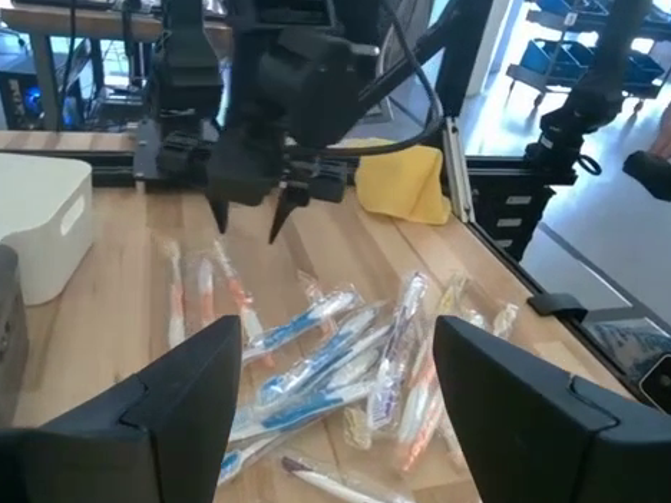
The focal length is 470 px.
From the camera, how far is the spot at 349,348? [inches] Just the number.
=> 14.8
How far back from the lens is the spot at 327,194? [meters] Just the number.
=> 0.427
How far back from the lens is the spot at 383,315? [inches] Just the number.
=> 16.8
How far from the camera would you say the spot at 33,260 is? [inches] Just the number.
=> 14.1
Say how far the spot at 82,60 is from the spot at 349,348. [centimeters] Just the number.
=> 261.8
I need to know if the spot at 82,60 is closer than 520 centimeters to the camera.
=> yes
